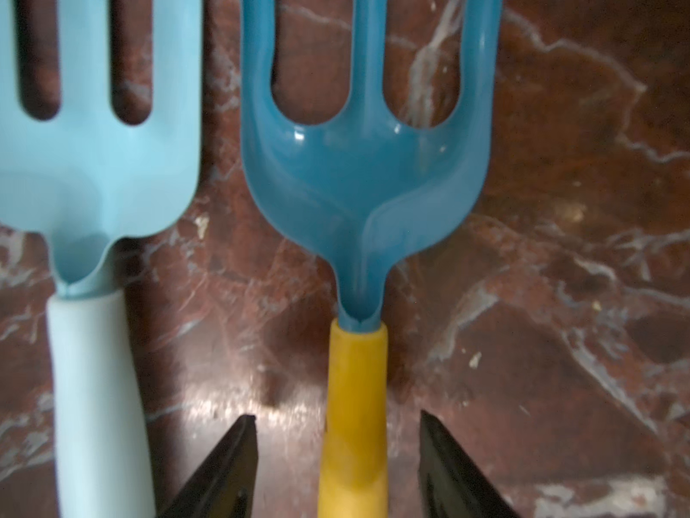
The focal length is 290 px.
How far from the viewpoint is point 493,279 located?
99 mm

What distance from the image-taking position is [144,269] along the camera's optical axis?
0.310ft

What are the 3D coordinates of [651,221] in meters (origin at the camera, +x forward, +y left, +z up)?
(0.097, -0.099, 0.011)

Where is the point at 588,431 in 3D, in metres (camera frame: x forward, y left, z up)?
(0.111, -0.091, -0.060)

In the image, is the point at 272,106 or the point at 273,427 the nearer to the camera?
the point at 272,106

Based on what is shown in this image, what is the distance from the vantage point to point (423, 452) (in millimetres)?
92

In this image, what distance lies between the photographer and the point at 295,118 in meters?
0.09

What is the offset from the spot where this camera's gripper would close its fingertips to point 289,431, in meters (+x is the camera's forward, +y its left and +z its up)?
(0.013, 0.018, -0.009)

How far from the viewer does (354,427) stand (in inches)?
3.34

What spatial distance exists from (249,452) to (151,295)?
57 millimetres

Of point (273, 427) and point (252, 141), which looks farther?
point (273, 427)

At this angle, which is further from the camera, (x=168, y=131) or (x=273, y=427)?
(x=273, y=427)

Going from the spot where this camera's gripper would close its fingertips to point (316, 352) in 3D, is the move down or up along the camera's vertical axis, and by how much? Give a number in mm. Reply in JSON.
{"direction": "up", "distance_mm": 20}

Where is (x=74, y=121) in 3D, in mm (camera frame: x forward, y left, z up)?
(79, 76, 36)

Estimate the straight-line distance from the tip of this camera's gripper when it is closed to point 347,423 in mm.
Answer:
12

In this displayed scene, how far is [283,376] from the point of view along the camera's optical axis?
103 mm

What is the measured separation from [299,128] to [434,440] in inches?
3.54

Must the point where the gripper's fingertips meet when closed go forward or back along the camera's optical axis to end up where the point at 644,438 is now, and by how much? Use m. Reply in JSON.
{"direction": "forward", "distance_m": 0.018}

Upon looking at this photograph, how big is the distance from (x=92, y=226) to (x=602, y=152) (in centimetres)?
15.4

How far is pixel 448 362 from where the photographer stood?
0.343ft

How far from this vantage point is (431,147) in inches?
3.31

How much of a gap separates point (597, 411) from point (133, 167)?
0.17 metres

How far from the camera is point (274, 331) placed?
3.94 inches

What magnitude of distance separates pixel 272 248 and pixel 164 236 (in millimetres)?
35

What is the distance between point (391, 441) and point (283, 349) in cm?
5.3
